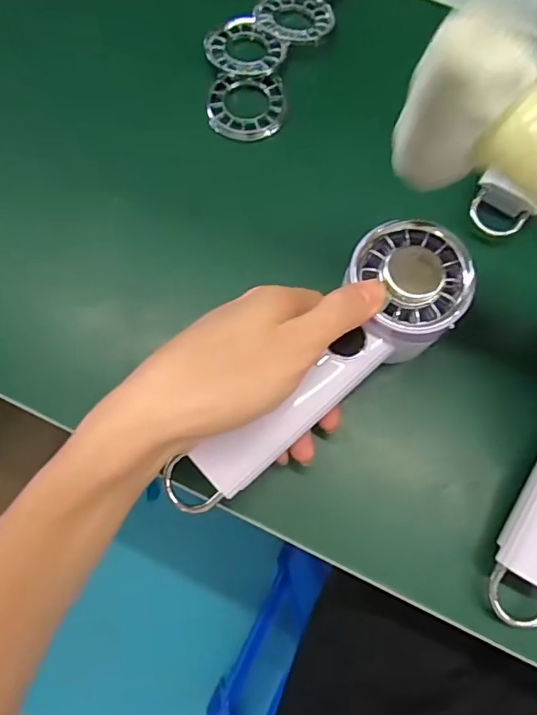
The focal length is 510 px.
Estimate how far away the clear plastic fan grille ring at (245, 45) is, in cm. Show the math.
Edges: (203, 46), (288, 47)
Physical span: about 6.0 cm
Apparent span = sqrt((288 - 203)^2 + (47 - 46)^2) = 85 px
Distance = focal length * physical span / apparent span = 510 * 6.0 / 85 = 36.0 cm
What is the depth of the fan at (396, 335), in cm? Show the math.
Edges: (444, 228), (198, 514)
Physical span: about 19.8 cm
Apparent span = sqrt((444 - 198)^2 + (514 - 228)^2) = 377 px
Distance = focal length * physical span / apparent span = 510 * 19.8 / 377 = 26.8 cm
